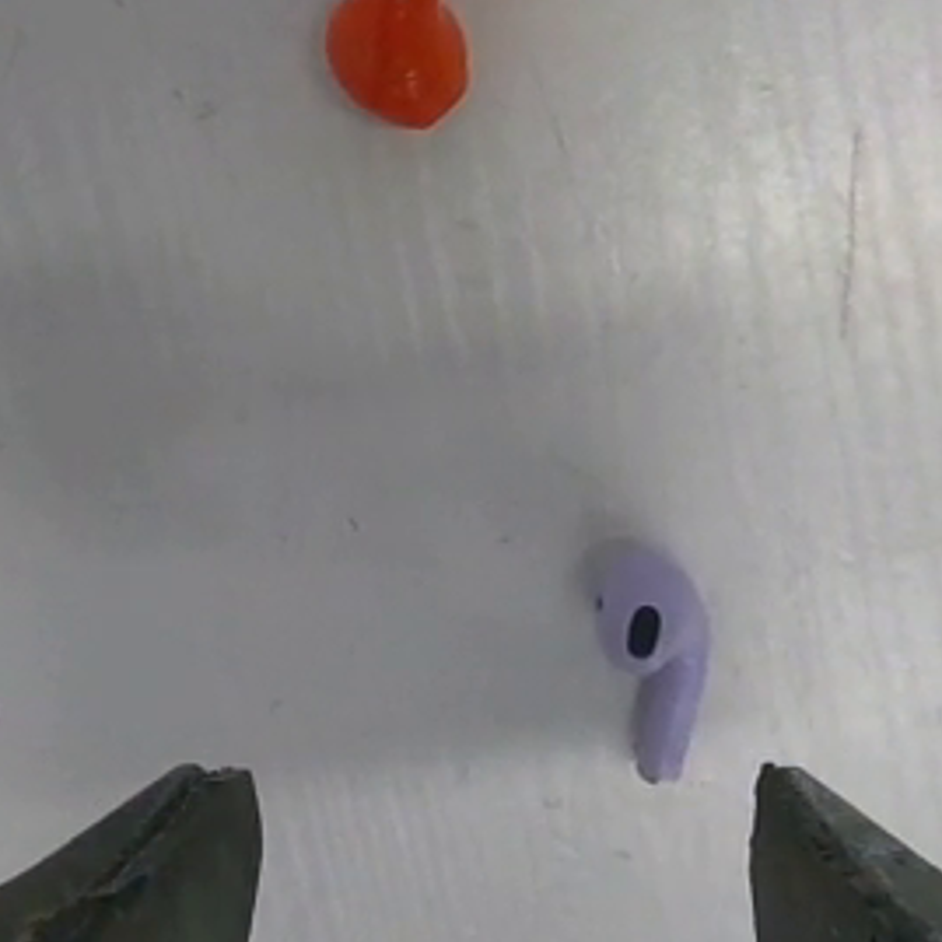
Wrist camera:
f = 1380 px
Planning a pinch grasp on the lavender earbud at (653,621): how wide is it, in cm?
Maybe 1.2 centimeters.
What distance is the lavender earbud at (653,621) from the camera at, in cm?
Depth: 17.4 centimeters.
